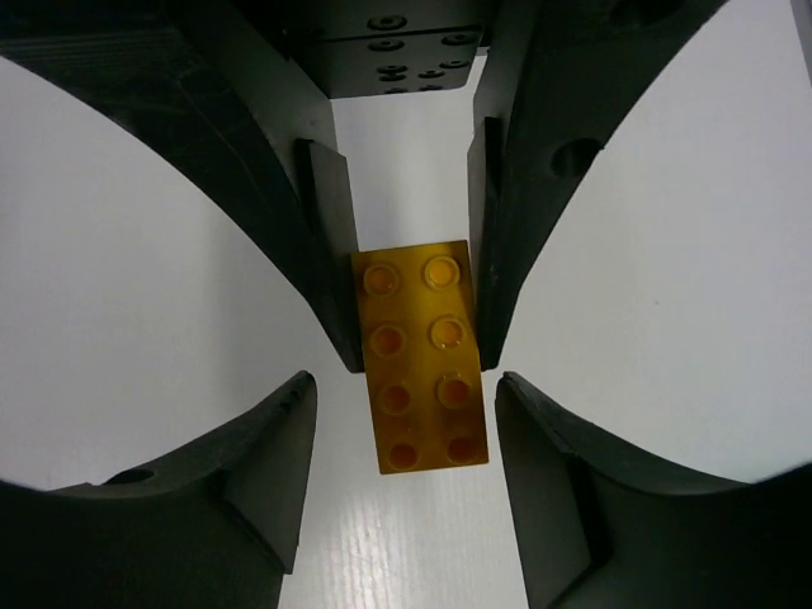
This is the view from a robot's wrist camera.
* **the yellow lego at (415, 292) L-R distance from jaws:** Right: 0.3 cm
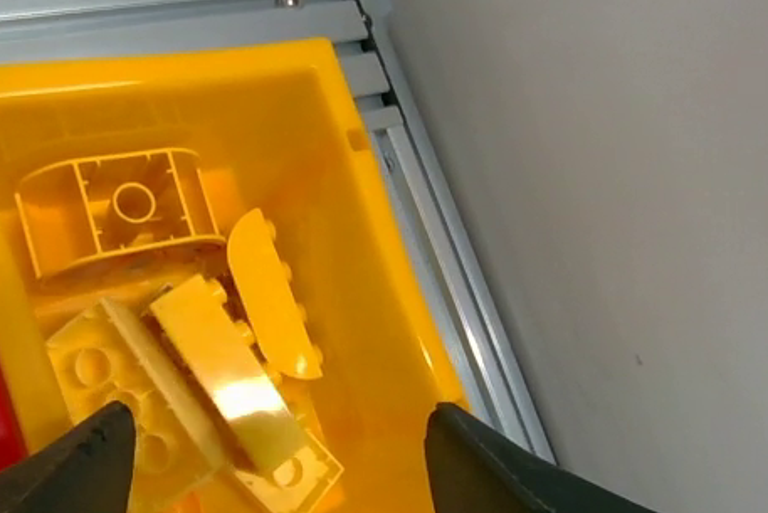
* **the yellow bin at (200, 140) L-R distance from jaws:** Left: 2.7 cm
